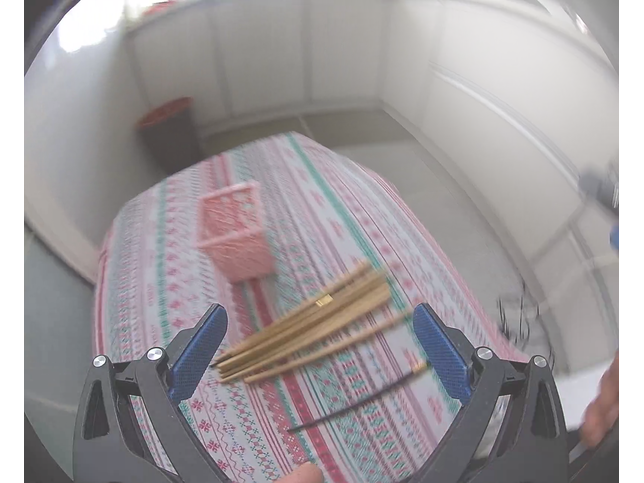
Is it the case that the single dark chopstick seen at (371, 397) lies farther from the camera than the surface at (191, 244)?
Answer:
no
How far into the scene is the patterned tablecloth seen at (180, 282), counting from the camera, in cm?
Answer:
approx. 29.2 cm
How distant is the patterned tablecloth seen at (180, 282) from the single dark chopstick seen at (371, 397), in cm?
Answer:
approx. 30.2 cm
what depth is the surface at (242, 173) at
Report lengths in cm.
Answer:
approx. 41.1 cm
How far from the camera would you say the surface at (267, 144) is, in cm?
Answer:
approx. 46.0 cm
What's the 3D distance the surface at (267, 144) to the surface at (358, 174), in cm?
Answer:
approx. 20.9 cm
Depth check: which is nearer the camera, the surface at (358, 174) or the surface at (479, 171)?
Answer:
the surface at (358, 174)
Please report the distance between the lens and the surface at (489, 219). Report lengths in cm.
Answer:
approx. 66.7 cm
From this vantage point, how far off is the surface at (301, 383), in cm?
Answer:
approx. 22.4 cm
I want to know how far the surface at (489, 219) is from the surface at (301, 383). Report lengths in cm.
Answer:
approx. 80.8 cm
